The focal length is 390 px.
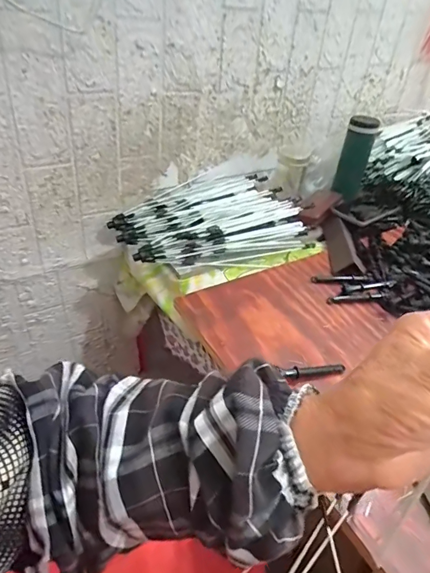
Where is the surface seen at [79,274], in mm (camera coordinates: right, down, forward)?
(-264, -23, 756)

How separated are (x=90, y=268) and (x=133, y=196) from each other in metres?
0.166

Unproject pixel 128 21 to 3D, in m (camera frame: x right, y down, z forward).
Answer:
(-0.125, -0.383, 0.560)

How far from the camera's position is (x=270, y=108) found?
768 millimetres

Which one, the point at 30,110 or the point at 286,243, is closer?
the point at 30,110

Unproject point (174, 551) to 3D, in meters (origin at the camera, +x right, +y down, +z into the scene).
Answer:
(-0.051, 0.331, 0.484)

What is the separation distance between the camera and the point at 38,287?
715 mm

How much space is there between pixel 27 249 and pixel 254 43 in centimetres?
52.6

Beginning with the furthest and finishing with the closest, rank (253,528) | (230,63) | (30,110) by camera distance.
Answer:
(230,63)
(30,110)
(253,528)

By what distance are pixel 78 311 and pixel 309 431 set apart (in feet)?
2.282

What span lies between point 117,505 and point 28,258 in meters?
0.560

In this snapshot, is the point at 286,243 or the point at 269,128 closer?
the point at 286,243

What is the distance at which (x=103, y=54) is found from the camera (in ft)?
1.825

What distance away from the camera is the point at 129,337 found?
0.781 metres

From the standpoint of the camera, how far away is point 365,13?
756mm

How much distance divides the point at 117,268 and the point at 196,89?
36.8 cm

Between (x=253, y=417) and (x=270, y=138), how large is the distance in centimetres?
73.3

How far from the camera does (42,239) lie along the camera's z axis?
2.222 ft

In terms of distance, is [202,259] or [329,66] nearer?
[202,259]

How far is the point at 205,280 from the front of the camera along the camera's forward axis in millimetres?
628

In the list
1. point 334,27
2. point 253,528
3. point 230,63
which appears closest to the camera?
point 253,528

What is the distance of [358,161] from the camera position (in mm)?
833

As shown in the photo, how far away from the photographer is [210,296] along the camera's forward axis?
580 mm
